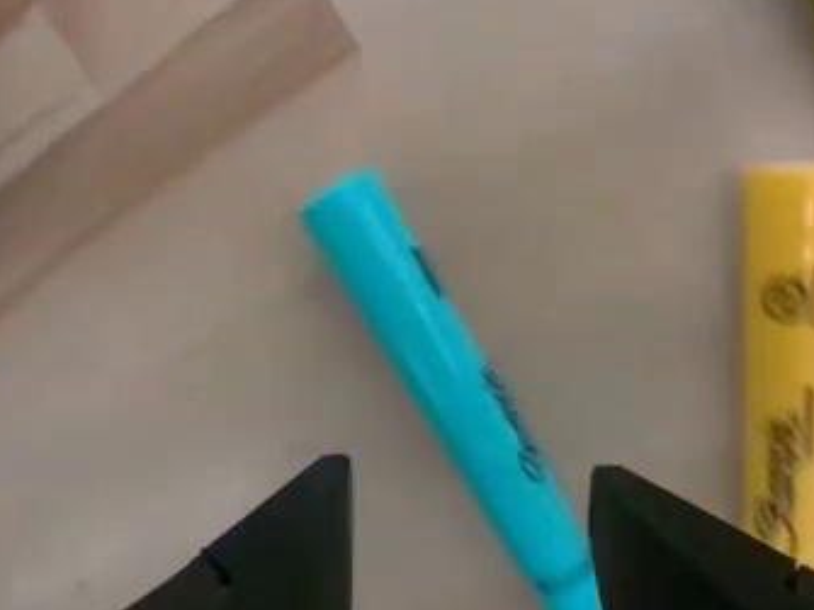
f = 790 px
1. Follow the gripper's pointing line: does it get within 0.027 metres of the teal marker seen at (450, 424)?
Yes
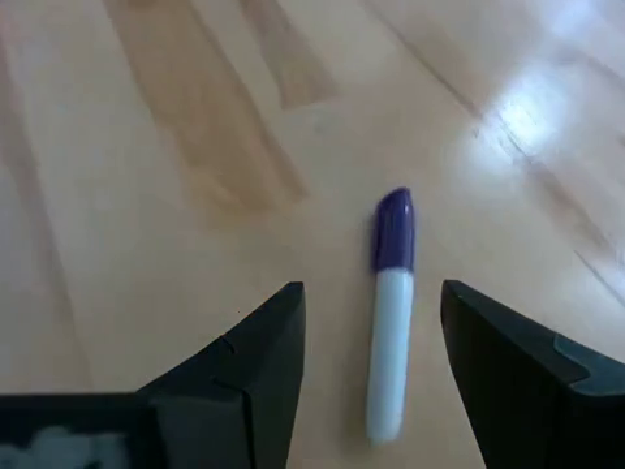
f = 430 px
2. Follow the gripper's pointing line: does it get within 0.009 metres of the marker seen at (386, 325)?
No
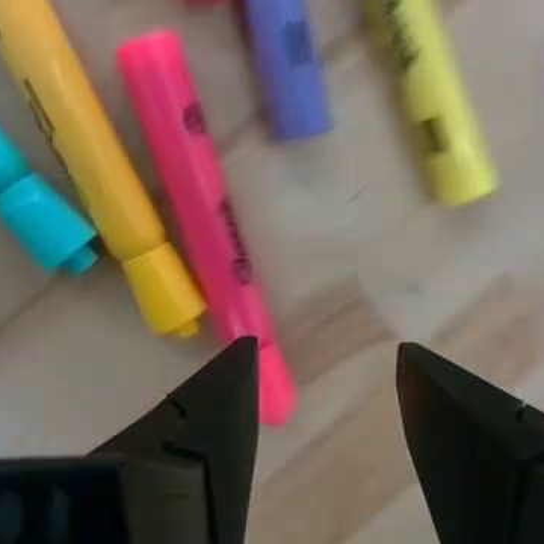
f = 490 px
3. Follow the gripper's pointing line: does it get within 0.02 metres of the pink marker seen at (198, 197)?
No
